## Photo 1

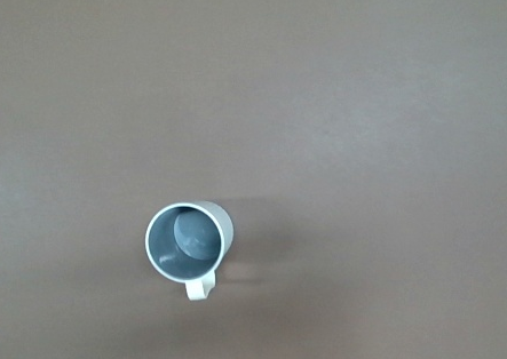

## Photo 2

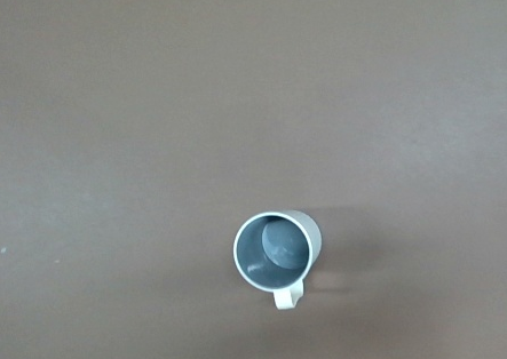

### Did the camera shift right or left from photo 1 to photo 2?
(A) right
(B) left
B

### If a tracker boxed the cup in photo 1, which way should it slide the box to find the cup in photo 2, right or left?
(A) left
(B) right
B

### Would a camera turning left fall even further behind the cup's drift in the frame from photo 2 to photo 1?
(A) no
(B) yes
A

